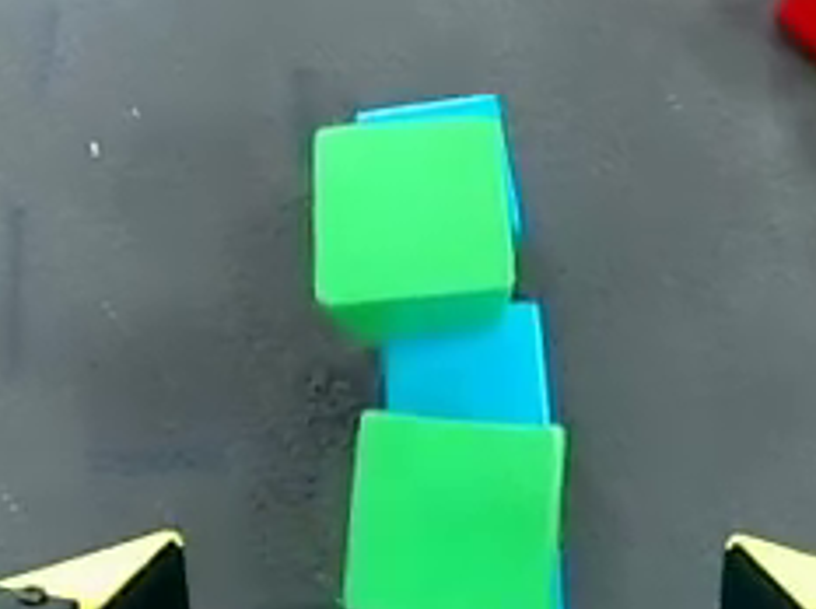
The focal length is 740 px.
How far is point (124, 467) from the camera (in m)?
0.160
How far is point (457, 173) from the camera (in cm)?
11.4
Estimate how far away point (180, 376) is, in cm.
16.7
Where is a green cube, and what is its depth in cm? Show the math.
Pixel: (460, 498)
Edge pixels: (350, 514), (559, 533)
Size in pixels = √((559 - 350)² + (533 - 514)²) = 210 px
True size ≈ 3.0 cm
Depth = focal length × true size / size in pixels = 740 × 3.0 / 210 = 10.6 cm
